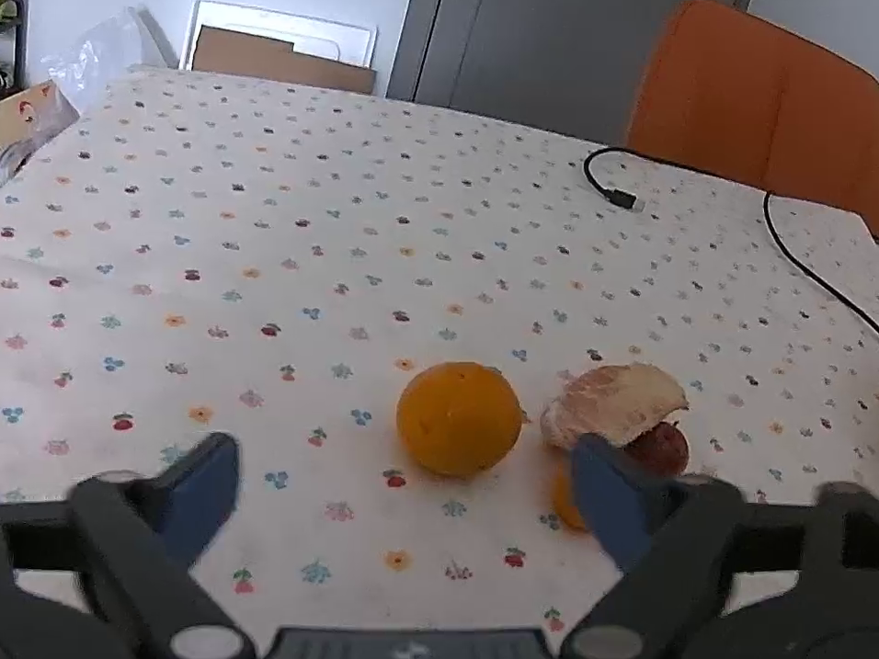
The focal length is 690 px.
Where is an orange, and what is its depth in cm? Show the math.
Location: (459, 416)
Edge pixels: (405, 445), (513, 391)
Apparent span = sqrt((513 - 405)**2 + (445 - 391)**2) = 121 px
Physical span ~ 3.8 cm
Distance from the camera = focal length * physical span / apparent span = 690 * 3.8 / 121 = 21.7 cm
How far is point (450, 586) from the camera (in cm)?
18.2
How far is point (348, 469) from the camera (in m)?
0.211
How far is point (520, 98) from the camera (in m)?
1.722
